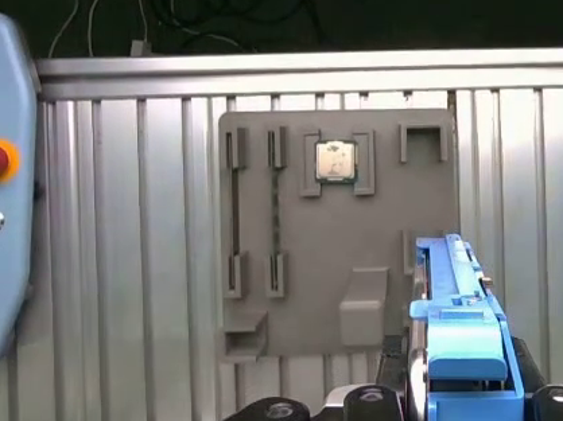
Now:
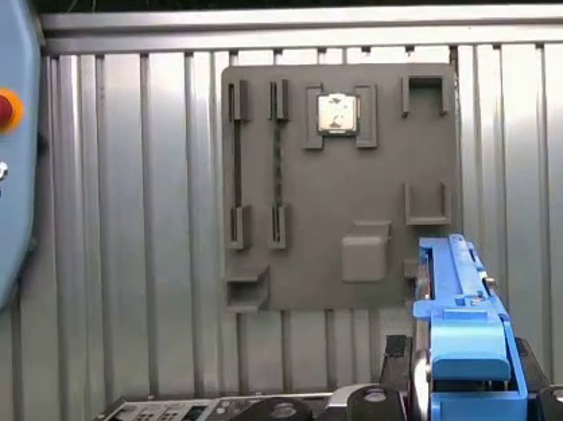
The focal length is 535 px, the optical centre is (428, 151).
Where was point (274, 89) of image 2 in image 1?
[271, 137]
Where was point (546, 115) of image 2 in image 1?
[544, 159]
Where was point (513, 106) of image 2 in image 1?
[511, 151]
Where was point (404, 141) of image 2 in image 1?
[402, 187]
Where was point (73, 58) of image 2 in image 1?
[69, 103]
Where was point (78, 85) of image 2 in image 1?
[75, 130]
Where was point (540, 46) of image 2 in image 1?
[538, 90]
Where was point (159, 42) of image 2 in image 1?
[156, 87]
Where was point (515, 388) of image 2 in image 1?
on the gripper
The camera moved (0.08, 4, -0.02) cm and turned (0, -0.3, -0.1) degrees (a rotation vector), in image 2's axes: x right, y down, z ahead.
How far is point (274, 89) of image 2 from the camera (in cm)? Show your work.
In image 1: (271, 137)
Lens distortion: small
Corrected for the turn = (271, 137) rotated by (0, 0.3, 0.1) degrees = (274, 137)
Parallax in y = 137 - 89 = 48 px
Pixels from centre = 137 - 151 = -14 px
Depth = (focal length * move down - pixels from centre * move ahead) / parallax = (535 * 4 - (-14) * (-0.02)) / 48 = (2140 - 0.28) / 48 = 2139.72 / 48 = 44.6 cm
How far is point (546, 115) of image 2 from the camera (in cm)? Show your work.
In image 1: (544, 159)
Lens distortion: small
Corrected for the turn = (544, 159) rotated by (0, 0.3, 0.1) degrees = (547, 159)
Parallax in y = 159 - 115 = 44 px
Pixels from centre = 159 - 151 = 8 px
Depth = (focal length * move down - pixels from centre * move ahead) / parallax = (535 * 4 - 8 * (-0.02)) / 44 = (2140 - (-0.16)) / 44 = 2140.16 / 44 = 48.6 cm
